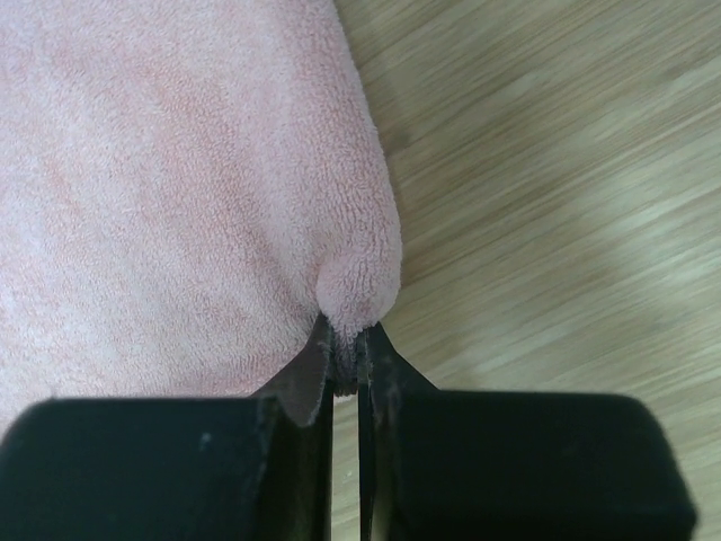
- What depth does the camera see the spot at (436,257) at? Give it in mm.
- 145 mm
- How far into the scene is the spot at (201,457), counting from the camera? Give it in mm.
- 31 mm
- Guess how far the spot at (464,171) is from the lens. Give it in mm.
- 138 mm
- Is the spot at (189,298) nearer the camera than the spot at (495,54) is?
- nope
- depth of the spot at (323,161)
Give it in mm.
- 127 mm
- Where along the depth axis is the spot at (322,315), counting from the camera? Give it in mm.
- 138 mm
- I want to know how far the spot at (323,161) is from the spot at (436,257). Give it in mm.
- 48 mm
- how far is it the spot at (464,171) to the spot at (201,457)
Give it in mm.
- 123 mm
